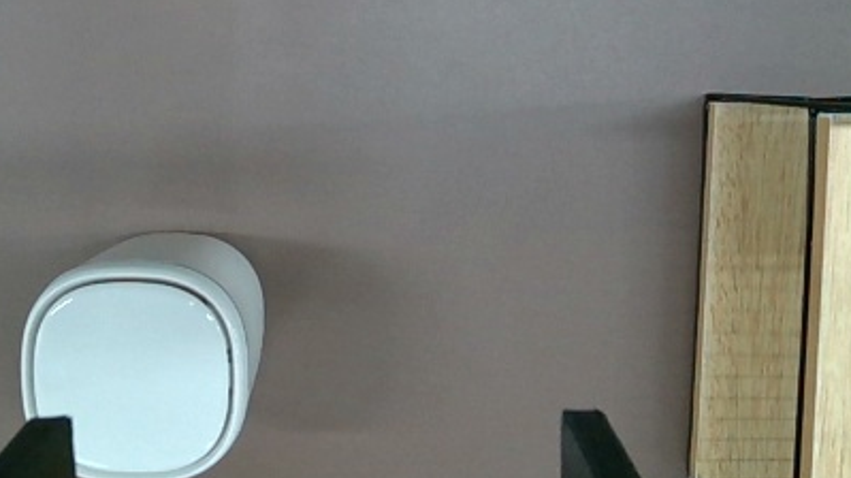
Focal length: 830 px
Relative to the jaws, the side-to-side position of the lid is 135 millimeters left.
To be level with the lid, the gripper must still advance 302 millimeters.
